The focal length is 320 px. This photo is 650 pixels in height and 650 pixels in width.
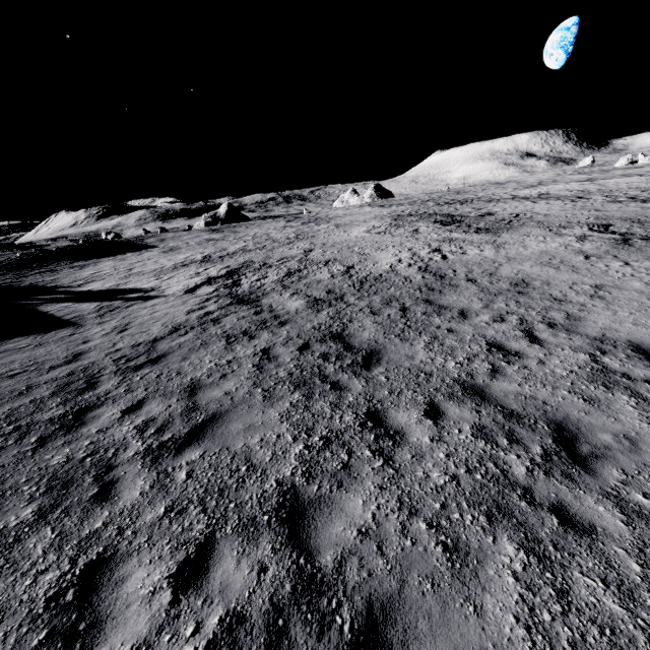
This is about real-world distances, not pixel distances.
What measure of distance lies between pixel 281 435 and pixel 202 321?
25.7 feet

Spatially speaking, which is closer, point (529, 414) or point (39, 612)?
point (39, 612)

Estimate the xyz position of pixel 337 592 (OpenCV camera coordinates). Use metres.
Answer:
(0.12, 2.54, 3.08)

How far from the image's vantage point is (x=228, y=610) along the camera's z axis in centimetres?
300

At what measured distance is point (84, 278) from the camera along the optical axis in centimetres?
2592

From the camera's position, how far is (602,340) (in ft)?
25.0

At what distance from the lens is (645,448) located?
4.57 meters

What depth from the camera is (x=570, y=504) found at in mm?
3807

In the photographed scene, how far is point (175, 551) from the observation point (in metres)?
3.59

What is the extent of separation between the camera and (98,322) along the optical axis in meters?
13.1

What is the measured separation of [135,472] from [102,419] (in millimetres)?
2092

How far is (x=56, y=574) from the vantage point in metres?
3.43

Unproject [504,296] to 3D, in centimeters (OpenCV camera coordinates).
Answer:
(613, -99, 1112)

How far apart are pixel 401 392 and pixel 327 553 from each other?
11.4ft

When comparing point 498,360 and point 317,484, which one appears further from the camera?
point 498,360

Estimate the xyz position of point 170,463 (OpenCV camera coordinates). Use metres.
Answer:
(-2.35, 2.10, 4.93)

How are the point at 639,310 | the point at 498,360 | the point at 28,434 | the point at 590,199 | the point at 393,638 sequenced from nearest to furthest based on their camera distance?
1. the point at 393,638
2. the point at 28,434
3. the point at 498,360
4. the point at 639,310
5. the point at 590,199

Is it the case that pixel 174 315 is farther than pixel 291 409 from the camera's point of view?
Yes

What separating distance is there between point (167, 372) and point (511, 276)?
12.8m

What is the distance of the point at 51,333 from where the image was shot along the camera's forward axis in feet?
39.3

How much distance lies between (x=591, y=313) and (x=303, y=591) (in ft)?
33.1

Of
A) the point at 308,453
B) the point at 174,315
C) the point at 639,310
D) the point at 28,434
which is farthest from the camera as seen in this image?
the point at 174,315

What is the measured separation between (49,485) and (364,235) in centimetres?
2869
